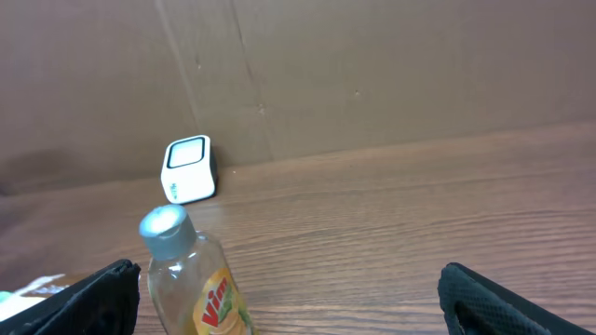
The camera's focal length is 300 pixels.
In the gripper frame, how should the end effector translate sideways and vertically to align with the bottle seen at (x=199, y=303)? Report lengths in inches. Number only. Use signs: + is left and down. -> (2.6, 3.8)
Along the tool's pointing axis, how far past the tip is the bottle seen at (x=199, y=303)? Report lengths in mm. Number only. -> 73
